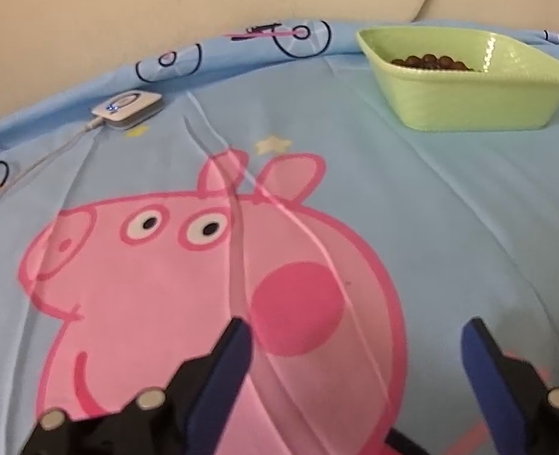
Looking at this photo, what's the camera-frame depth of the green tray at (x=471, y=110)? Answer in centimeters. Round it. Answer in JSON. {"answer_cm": 23}
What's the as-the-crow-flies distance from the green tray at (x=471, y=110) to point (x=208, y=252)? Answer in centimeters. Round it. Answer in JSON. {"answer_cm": 20}
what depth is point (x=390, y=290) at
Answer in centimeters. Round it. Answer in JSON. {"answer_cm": 15}
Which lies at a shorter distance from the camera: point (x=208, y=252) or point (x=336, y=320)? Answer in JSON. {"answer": "point (x=336, y=320)"}
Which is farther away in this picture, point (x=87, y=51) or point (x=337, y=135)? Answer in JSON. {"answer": "point (x=87, y=51)"}
